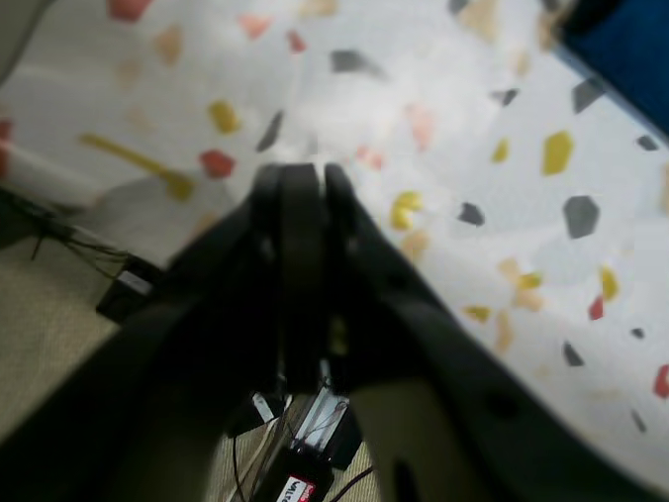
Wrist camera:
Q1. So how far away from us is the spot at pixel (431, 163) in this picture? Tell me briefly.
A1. 168mm.

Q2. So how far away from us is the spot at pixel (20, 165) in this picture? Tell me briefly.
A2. 118mm.

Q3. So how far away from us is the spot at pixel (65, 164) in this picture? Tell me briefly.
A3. 122mm.

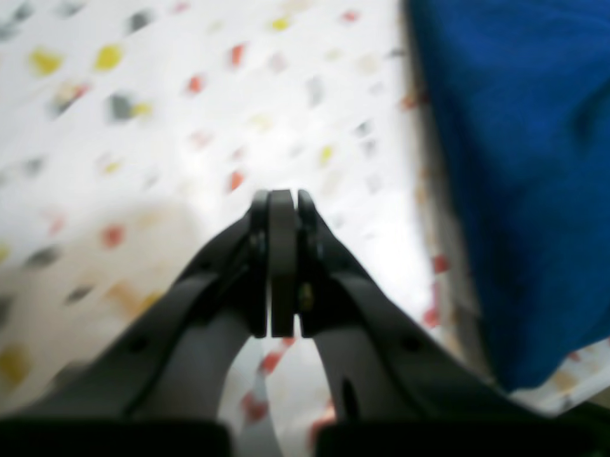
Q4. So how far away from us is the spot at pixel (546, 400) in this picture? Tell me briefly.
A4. 173mm.

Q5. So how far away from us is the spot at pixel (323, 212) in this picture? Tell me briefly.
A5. 165mm.

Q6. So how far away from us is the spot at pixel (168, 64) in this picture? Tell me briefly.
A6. 153mm.

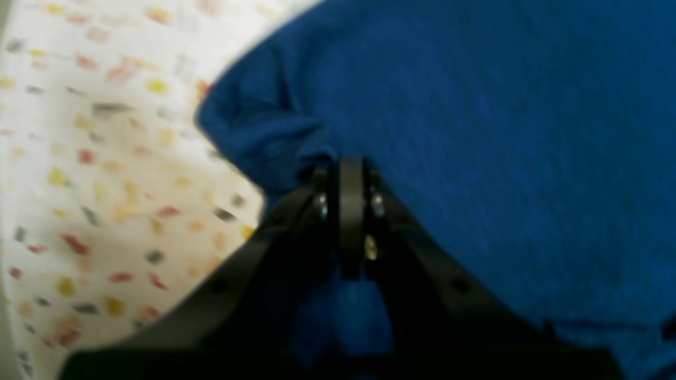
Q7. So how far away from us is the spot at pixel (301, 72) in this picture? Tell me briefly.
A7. 149mm.

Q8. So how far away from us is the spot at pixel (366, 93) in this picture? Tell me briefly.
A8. 146mm.

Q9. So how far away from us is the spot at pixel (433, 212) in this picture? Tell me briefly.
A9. 136mm.

